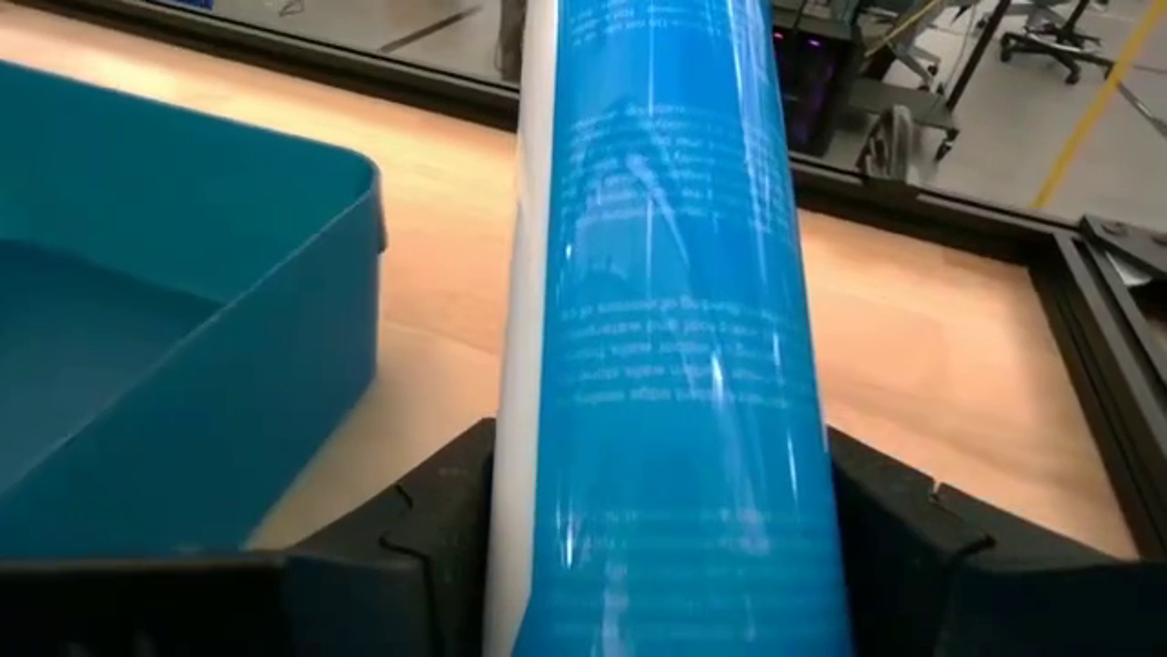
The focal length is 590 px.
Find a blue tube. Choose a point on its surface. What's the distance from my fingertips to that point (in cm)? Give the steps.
Where the fingertips would meet: pixel (646, 433), depth ~ 10.9 cm
Blue tube: pixel (682, 563), depth ~ 6.4 cm
Forward = object depth - fingertip depth = 6.4 - 10.9 = -4.5 cm
Right of the fingertips ~ 0.0 cm
Down from the fingertips ~ 0.6 cm
Distance = sqrt(forward**2 + right**2 + down**2) = sqrt((-4.5)**2 + 0.0**2 + 0.6**2) = 4.5 cm
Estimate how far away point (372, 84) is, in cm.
38.1
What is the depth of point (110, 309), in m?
0.21
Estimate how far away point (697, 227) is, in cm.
7.7
